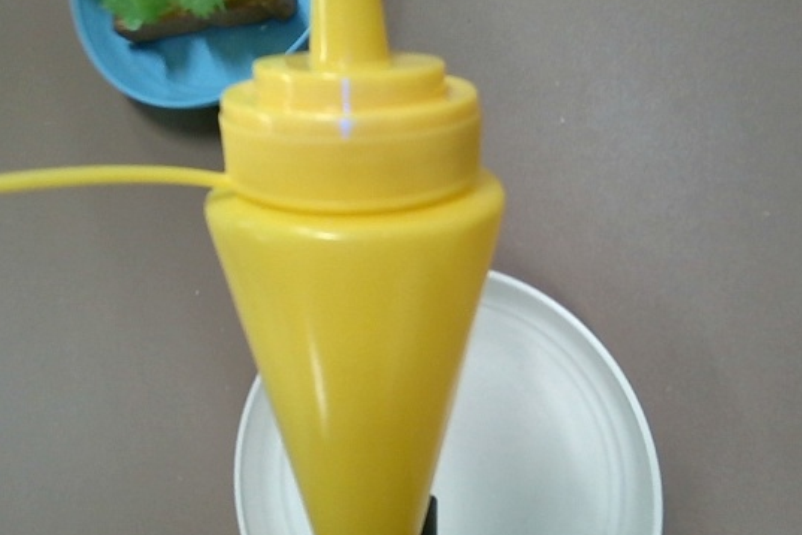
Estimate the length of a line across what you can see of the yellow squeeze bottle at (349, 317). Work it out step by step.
Real span ≈ 3.9 cm
Edge pixels: (252, 349), (484, 275)
Span in pixels = √((484 − 252)² + (349 − 275)²) = 244 px
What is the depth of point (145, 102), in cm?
36.5
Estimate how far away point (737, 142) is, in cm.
25.0
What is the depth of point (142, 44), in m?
0.355
